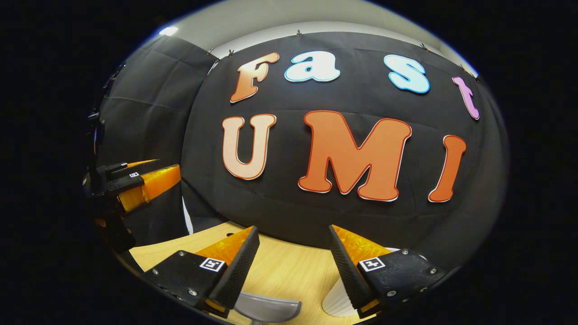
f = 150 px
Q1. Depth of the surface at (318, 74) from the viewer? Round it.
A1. That's 44 cm.

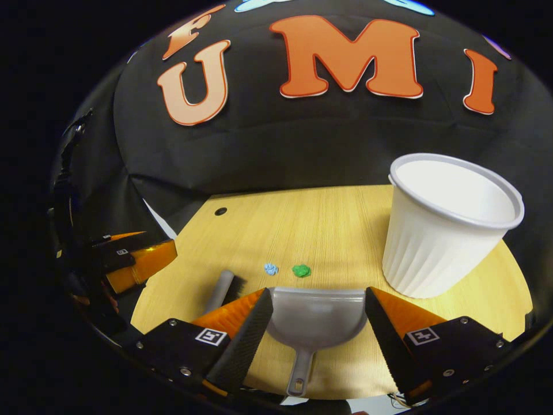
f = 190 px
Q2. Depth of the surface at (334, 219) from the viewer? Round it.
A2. That's 54 cm.

